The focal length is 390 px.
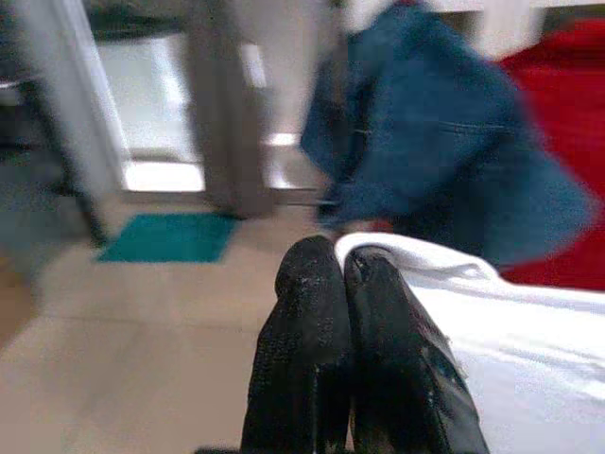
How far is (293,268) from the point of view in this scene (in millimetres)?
77

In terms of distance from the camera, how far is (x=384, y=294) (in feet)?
0.23

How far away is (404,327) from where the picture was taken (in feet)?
0.20

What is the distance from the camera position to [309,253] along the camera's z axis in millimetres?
82

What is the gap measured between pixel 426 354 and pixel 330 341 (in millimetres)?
15

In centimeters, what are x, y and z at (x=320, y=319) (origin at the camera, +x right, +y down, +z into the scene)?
(0.2, 1.5, 6.4)

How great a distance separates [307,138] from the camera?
0.64 meters

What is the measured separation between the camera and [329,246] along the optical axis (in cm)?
8.6

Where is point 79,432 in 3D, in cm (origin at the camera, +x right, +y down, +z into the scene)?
(-50.8, 45.4, 86.2)

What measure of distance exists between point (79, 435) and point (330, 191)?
31.68 inches

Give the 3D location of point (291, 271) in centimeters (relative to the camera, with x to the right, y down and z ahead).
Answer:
(-0.3, 0.8, 7.7)

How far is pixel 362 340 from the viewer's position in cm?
6.3

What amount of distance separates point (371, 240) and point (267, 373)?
0.05 metres

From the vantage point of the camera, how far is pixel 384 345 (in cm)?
6.0

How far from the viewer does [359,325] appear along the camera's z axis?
66 mm
